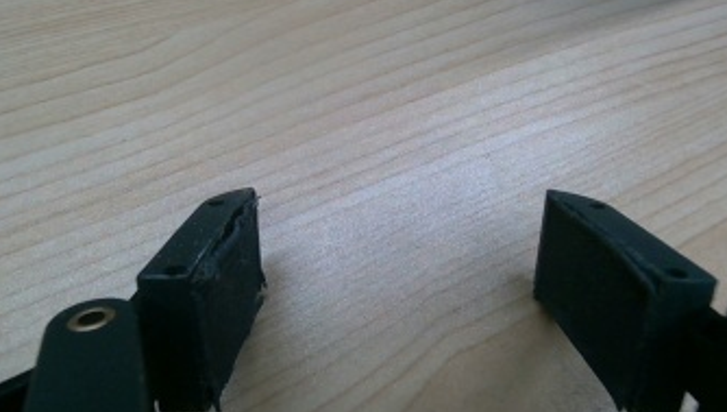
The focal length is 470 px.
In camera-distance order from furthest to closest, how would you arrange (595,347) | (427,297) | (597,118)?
(597,118) → (427,297) → (595,347)

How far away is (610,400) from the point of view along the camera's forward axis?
9.9 cm

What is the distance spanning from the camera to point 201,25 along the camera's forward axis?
149 millimetres

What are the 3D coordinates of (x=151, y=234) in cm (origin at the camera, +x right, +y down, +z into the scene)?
(-5.2, 0.7, 11.3)

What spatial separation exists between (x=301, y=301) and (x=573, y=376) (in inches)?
2.34

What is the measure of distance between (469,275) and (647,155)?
0.202 ft

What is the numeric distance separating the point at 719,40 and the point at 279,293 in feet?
0.507

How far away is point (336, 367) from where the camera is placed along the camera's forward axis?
9.9cm

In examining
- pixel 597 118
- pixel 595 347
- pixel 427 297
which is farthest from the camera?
pixel 597 118

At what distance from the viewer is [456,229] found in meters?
0.115

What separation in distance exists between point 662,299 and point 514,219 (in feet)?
0.173

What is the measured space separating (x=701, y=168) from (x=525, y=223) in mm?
52

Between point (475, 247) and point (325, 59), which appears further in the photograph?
point (325, 59)

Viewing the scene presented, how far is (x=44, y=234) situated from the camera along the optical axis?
113 mm

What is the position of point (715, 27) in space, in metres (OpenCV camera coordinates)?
(0.112, -0.057, 0.151)

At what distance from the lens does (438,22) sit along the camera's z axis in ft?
0.495

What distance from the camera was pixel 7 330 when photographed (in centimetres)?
10.1

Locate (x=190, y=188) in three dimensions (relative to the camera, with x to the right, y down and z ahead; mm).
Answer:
(-44, -4, 120)

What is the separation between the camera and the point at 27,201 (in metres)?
0.117

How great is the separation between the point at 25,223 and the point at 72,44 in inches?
2.50

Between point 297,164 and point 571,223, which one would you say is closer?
point 571,223

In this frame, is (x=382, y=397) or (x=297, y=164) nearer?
(x=382, y=397)

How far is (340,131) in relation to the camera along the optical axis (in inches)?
5.09
